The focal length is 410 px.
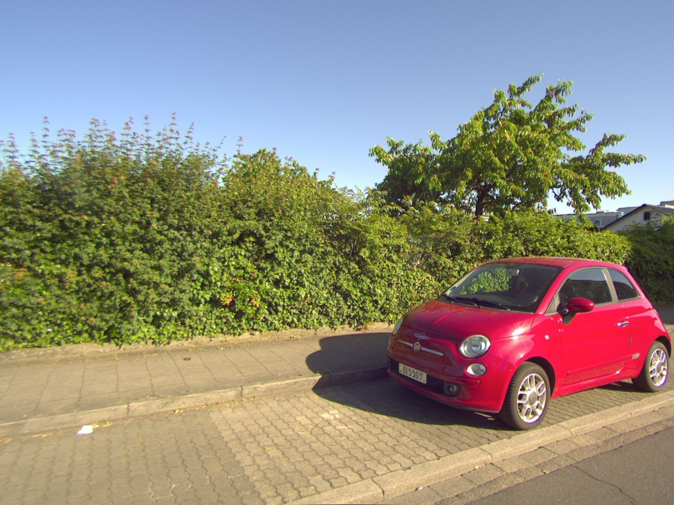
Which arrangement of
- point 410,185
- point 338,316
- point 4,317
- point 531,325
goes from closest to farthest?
point 531,325
point 4,317
point 338,316
point 410,185

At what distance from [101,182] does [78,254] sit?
94 centimetres

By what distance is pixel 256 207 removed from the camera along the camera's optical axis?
20.7 ft

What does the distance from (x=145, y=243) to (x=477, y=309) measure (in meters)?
4.24

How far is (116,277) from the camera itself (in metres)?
5.32

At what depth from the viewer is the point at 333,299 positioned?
22.8ft

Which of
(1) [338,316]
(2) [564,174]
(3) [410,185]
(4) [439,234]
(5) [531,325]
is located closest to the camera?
(5) [531,325]

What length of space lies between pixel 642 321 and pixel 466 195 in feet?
29.6

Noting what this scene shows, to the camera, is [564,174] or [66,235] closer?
[66,235]

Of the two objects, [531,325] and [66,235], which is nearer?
[531,325]

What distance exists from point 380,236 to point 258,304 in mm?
2458

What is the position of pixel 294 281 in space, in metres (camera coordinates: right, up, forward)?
(-0.67, -0.44, 6.50)

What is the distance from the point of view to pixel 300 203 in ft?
22.1

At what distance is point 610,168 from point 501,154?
310 cm

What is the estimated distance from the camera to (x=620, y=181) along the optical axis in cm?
1063

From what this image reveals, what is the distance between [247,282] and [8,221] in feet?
9.52

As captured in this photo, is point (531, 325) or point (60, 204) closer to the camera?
point (531, 325)

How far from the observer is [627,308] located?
4457mm

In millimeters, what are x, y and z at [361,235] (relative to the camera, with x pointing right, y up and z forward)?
(426, 283, 7230)

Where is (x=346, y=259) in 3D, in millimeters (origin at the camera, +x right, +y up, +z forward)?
(163, -118, 7195)

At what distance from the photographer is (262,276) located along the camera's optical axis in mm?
6236

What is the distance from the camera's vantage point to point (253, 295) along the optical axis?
6.18m

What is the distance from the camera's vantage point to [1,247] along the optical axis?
519 centimetres
